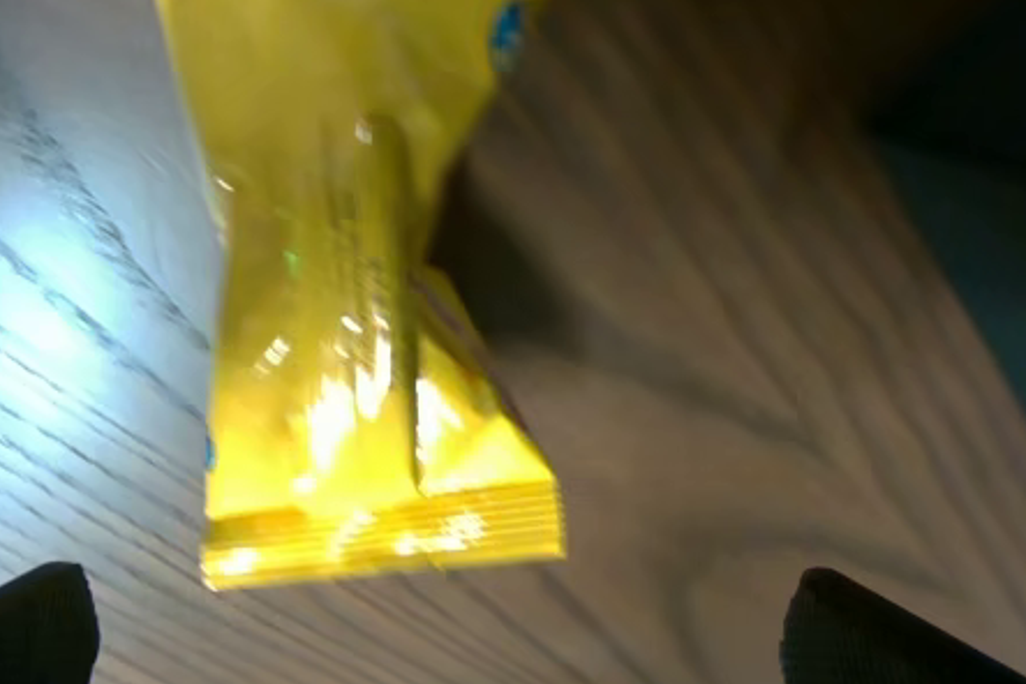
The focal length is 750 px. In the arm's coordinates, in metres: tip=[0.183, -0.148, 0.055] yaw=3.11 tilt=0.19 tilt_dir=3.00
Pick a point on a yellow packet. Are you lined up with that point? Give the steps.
Yellow packet: at (343, 24)
Spot straight below the gripper: (388, 448)
Offset right in the image ~ -0.004 m
Offset up in the image ~ 0.065 m
Image right, in the arm's axes = (cos(yaw), sin(yaw)) = (cos(3.11), sin(3.11)) = (-1.000, 0.032)
Image up, in the arm's axes = (-sin(yaw), cos(yaw)) = (-0.032, -1.000)
Move = offset right * image right + offset up * image up = -0.004 * (-1.000, 0.032) + 0.065 * (-0.032, -1.000) = (0.002, -0.065) m
New position = tip + move = (0.183, -0.148) + (0.002, -0.065) = (0.185, -0.213) m
Distance to move = sqrt(0.002**2 + (-0.065)**2) = 0.065 m
Lined up (within 0.02 m)? 0.065 >= 0.02, so no
